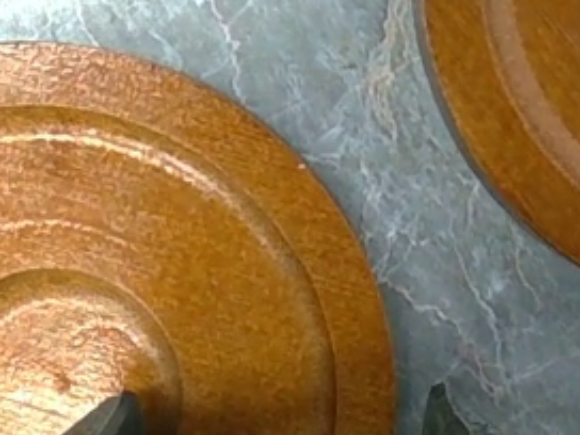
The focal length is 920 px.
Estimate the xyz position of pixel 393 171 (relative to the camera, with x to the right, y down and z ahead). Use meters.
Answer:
(0.017, -0.007, 0.151)

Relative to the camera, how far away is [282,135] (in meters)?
0.151

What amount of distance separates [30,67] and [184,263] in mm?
37

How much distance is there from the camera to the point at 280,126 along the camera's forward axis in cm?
15.0

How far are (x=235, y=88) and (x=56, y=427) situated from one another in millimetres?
63

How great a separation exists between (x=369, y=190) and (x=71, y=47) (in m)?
0.051

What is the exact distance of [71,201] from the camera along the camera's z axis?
5.68 inches

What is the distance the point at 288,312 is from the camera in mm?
147

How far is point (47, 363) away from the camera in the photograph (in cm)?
14.9

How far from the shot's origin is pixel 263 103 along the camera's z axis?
0.150 metres

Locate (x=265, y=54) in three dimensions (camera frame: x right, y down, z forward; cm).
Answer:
(-0.4, -2.5, 15.0)

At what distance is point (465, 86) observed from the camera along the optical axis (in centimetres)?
13.9

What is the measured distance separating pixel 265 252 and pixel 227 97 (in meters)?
0.026

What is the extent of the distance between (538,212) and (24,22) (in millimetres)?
86

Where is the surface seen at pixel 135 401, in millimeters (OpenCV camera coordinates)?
(-23, 28, 137)

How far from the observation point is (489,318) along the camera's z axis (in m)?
0.153

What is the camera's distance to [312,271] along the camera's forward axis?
5.77 inches

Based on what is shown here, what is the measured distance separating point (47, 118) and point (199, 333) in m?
0.041
